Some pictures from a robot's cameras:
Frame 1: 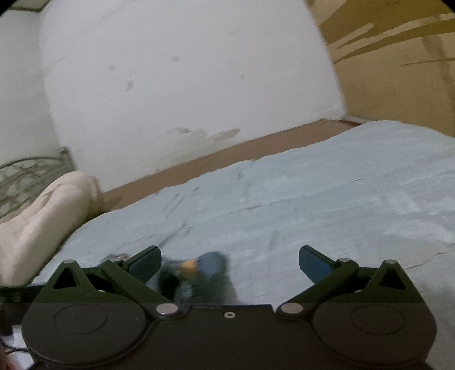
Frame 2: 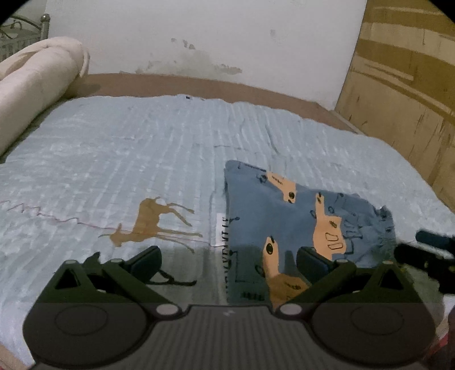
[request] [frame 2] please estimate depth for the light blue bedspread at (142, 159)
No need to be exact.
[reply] 27 centimeters
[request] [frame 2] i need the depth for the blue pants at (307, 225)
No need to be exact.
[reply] 18 centimeters
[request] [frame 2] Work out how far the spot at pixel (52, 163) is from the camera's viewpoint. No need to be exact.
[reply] 23 centimeters
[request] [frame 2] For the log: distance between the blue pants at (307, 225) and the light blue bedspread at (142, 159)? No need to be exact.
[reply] 23 centimeters
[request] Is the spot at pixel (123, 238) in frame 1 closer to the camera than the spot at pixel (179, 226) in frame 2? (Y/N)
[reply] N
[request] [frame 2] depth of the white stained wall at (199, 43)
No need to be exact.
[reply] 101 centimeters
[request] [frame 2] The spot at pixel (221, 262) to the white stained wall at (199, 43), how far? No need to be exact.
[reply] 131 centimeters
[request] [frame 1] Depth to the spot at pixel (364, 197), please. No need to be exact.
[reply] 25 centimeters
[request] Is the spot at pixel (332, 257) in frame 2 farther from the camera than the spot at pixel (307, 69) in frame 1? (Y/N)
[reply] N
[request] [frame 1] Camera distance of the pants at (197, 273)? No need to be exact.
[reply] 22 centimeters
